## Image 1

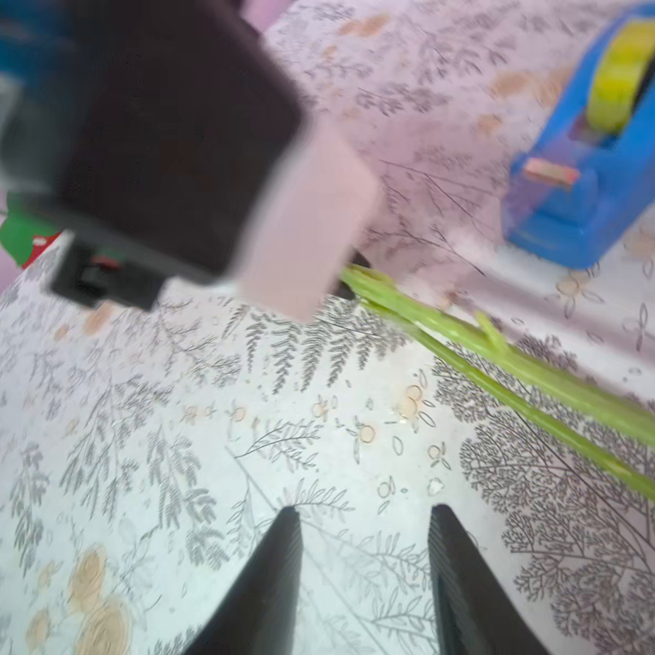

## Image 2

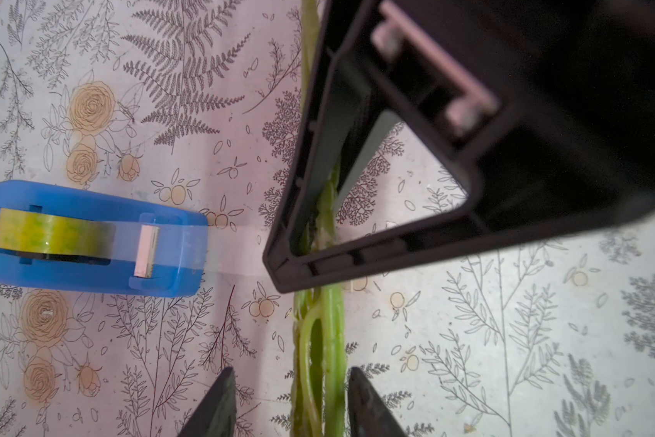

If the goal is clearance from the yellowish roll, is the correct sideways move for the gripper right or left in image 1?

left

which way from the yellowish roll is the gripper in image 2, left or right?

right

